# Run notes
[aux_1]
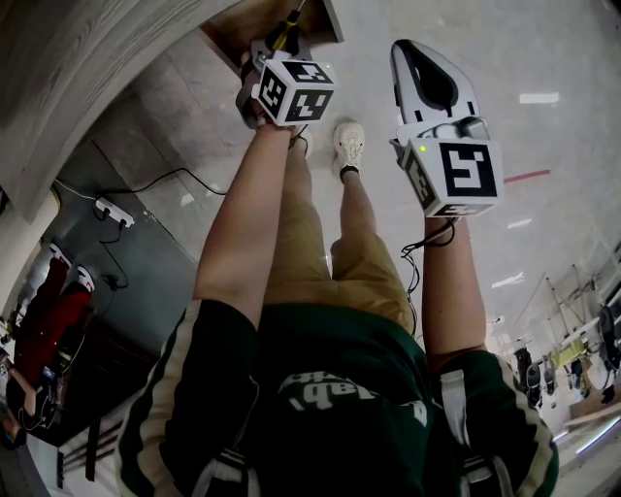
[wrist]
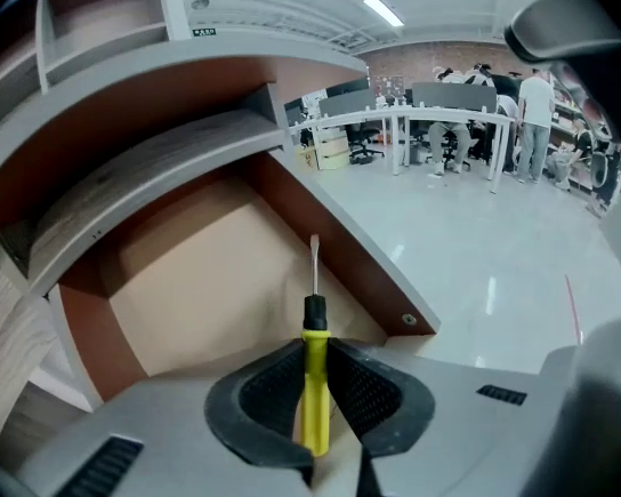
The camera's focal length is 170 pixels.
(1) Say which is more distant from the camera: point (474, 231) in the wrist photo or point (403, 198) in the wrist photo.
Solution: point (403, 198) in the wrist photo
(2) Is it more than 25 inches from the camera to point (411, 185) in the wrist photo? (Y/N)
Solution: Y
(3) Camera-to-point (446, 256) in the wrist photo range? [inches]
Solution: 23.4 inches
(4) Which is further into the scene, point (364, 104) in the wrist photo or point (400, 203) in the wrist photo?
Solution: point (364, 104) in the wrist photo
